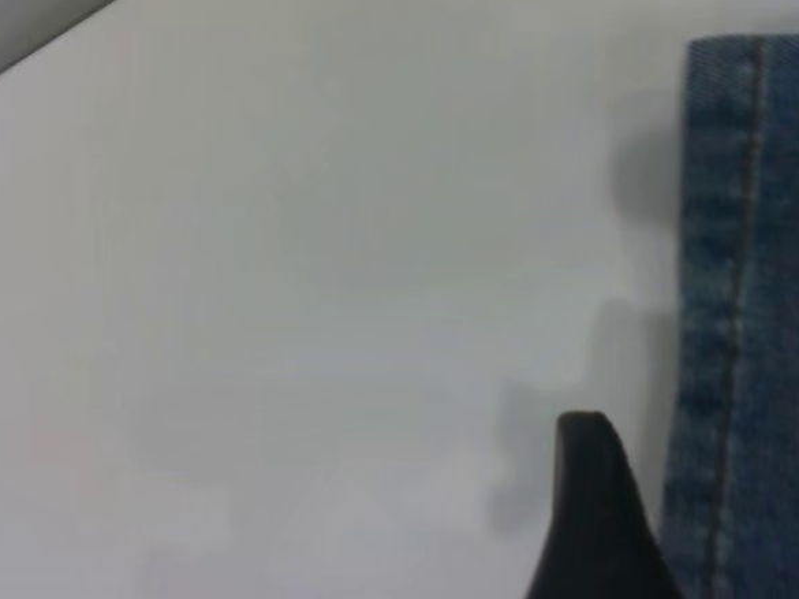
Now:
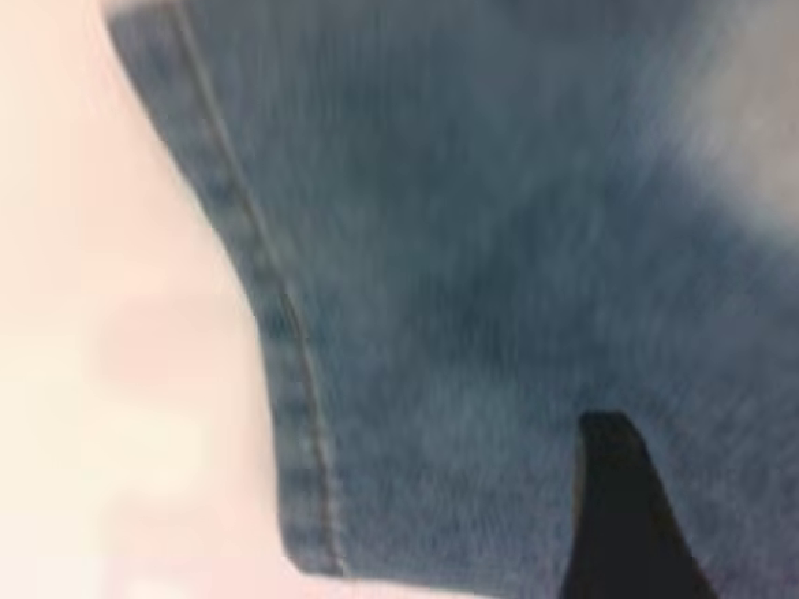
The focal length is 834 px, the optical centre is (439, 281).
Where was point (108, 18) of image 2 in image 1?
[690, 46]
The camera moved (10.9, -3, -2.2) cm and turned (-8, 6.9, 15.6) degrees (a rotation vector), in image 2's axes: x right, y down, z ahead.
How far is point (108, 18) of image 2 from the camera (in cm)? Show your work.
In image 1: (690, 46)
Lens distortion: small
With the camera's turn undone = (690, 46) rotated by (8, -6.9, -15.6) degrees = (506, -125)
Shift in x = 506 - 108 = 398 px
Pixels from centre = 506 - 439 = 67 px
Depth = (focal length · move right - pixels from centre · move ahead) / shift = (834 · 10.9 - 67 · (-2.2)) / 398 = (9090.6 - (-147.4)) / 398 = 9238 / 398 = 23.2 cm
